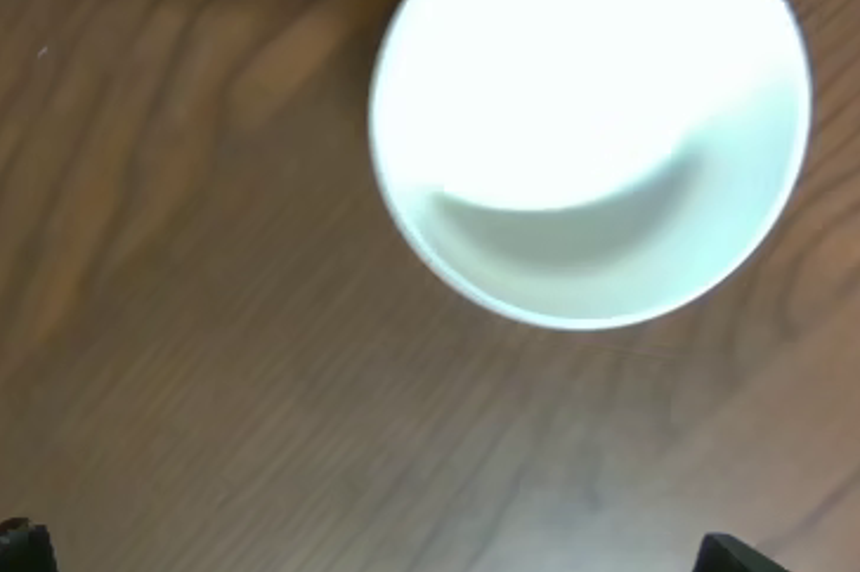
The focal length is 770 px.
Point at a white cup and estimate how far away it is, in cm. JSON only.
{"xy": [591, 100], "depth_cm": 25.5}
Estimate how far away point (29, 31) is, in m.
0.265
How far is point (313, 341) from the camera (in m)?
0.269
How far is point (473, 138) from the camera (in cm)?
25.8
